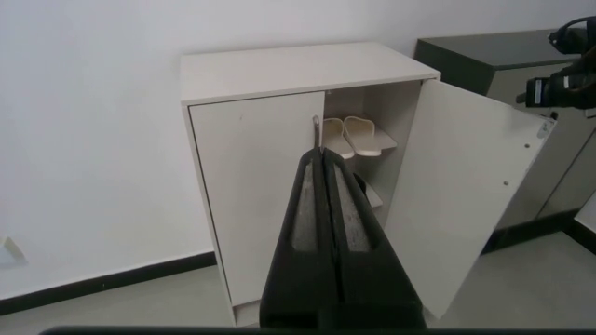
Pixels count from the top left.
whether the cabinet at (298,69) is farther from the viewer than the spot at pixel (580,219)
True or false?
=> false
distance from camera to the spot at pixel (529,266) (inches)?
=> From where the picture was taken, the spot at pixel (529,266) is about 49.1 inches away.
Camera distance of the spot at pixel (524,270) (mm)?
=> From the viewpoint of this photo, the spot at pixel (524,270) is 1232 millimeters away.
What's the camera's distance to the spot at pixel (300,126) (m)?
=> The spot at pixel (300,126) is at a depth of 0.549 meters.
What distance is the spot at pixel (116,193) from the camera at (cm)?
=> Seen from the camera, the spot at pixel (116,193) lies at a depth of 80.5 centimeters.
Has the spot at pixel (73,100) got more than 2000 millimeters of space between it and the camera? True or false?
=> false
